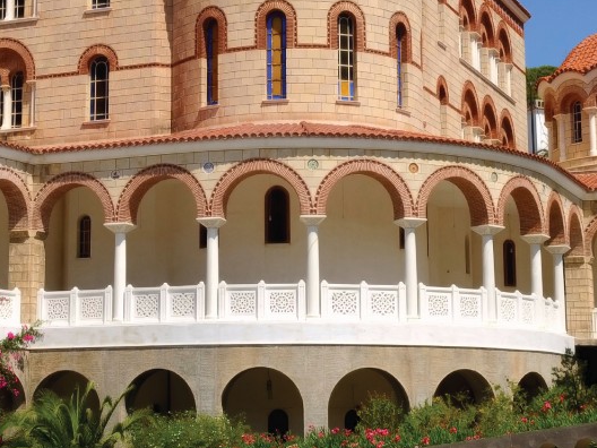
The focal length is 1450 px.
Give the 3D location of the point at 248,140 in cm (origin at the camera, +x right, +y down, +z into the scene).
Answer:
(-100, -166, 2888)

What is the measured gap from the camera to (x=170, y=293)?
29.0m

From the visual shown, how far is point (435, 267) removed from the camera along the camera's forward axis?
33418 mm

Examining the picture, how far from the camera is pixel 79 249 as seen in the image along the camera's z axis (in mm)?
32338

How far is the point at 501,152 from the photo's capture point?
30719 millimetres

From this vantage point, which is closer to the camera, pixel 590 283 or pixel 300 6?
pixel 300 6

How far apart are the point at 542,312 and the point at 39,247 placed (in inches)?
427

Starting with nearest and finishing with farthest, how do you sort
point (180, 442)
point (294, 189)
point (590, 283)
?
point (180, 442) → point (294, 189) → point (590, 283)

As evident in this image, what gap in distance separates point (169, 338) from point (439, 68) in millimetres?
12052

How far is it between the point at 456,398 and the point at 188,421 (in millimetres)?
6486

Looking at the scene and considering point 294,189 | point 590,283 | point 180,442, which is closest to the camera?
point 180,442

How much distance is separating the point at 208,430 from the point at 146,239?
28.0ft

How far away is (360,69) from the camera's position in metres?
31.6

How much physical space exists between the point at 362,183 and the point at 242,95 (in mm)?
3212

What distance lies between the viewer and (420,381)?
28.5 meters

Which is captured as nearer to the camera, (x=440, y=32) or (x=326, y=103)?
(x=326, y=103)

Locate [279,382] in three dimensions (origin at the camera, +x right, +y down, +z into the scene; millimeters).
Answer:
(-410, 3386, 31337)

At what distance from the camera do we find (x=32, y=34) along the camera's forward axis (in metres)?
34.5

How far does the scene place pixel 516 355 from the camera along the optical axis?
98.6 ft

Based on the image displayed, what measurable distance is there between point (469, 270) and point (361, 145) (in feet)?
21.9

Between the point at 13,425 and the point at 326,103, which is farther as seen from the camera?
the point at 326,103

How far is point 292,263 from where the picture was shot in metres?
30.5

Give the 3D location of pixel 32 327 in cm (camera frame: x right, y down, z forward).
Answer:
(-549, 213, 2982)
